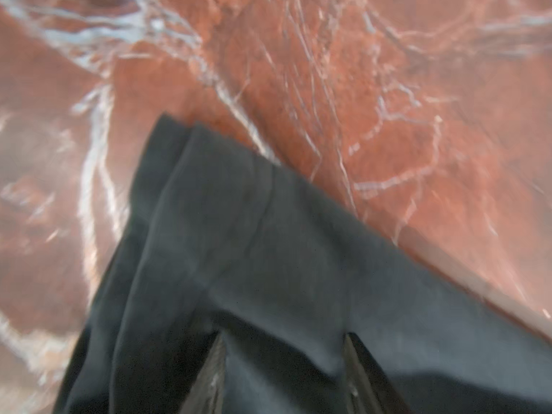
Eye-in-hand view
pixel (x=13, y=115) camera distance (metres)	0.074
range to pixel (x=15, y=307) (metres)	0.095
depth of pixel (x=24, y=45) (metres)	0.068
